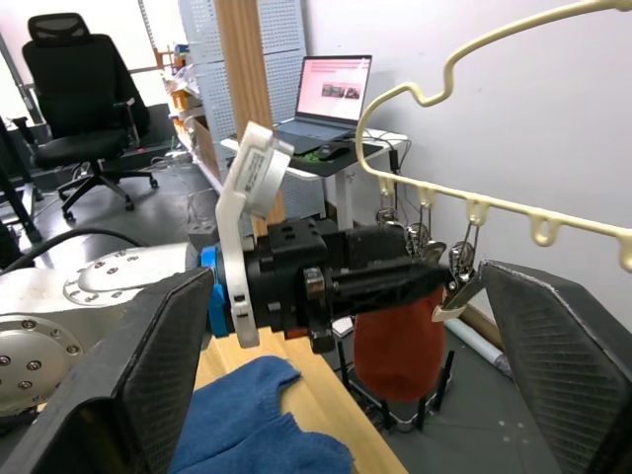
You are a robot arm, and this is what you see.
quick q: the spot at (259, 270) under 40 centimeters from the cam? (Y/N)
Y
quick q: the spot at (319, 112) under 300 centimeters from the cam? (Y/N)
Y
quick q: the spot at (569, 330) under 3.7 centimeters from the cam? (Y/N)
N
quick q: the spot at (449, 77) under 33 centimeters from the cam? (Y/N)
Y
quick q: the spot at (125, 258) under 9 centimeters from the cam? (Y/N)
N
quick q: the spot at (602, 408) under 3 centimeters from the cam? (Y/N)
N
